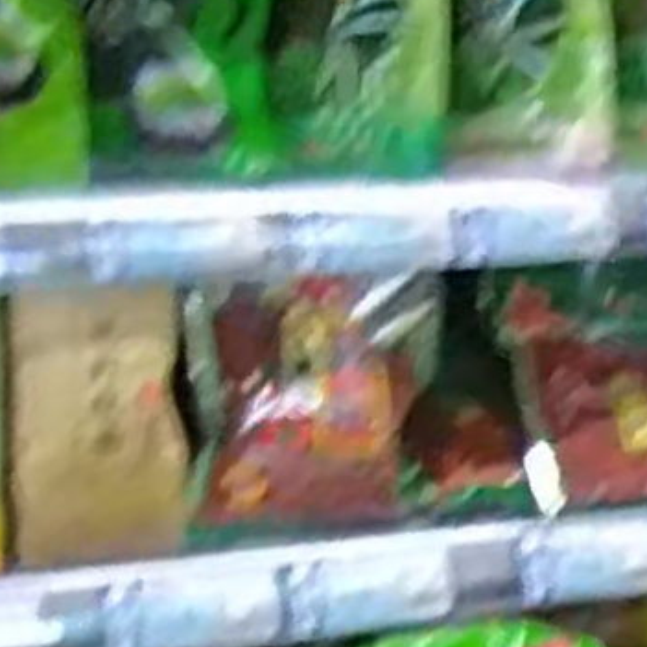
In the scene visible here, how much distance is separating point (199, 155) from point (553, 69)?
8.97 inches

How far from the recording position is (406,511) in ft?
2.740

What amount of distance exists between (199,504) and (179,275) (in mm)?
131

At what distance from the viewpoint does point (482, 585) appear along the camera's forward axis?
0.828 m

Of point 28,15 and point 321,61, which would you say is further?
point 321,61

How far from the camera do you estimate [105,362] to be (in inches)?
29.00

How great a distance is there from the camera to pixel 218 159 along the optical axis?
77.7 centimetres

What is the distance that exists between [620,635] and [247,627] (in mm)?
528

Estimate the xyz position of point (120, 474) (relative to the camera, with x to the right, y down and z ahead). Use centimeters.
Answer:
(-10.8, 8.0, 74.5)

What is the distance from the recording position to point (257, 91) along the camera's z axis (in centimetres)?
79.2

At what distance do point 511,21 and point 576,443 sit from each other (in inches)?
10.33

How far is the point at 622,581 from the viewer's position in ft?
2.812

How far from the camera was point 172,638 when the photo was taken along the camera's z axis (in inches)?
30.47

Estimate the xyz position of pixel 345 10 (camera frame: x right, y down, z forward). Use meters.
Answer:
(0.013, -0.182, 0.815)

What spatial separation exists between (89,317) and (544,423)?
30.9cm

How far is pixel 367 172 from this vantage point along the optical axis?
80.0cm

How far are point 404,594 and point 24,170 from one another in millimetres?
317

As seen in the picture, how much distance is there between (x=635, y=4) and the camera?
871mm

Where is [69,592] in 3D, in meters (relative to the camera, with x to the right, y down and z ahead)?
(-0.133, 0.141, 0.736)
